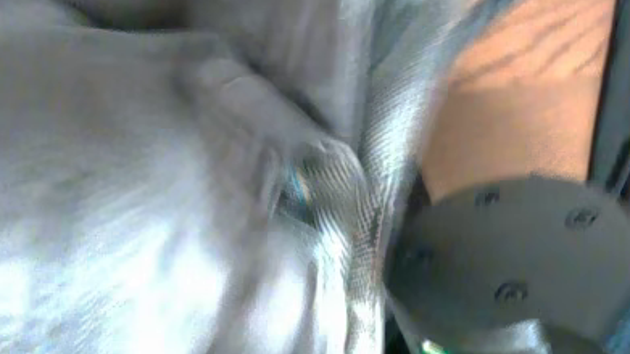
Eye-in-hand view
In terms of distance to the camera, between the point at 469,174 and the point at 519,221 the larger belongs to the point at 469,174.
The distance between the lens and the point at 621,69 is 18 inches.
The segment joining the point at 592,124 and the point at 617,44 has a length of 3 inches.
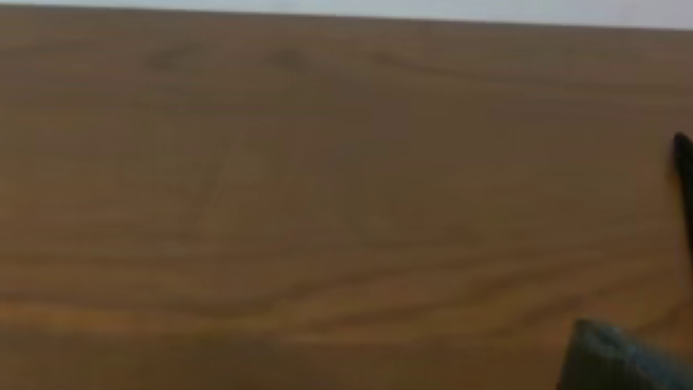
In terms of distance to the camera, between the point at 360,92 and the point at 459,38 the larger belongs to the point at 459,38.
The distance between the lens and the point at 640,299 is 16 inches.
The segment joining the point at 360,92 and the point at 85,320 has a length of 10 inches.
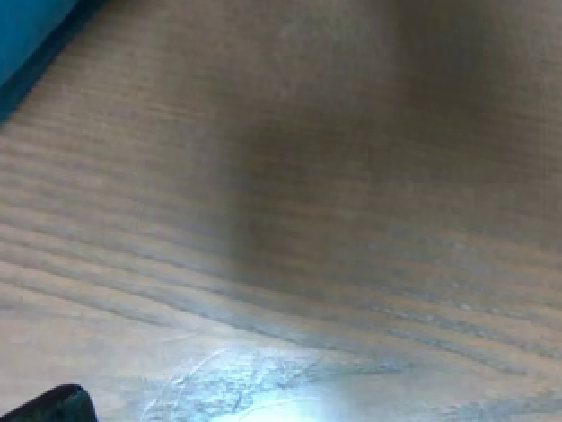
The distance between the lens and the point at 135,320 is 9 inches.
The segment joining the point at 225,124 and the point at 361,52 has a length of 2 inches.
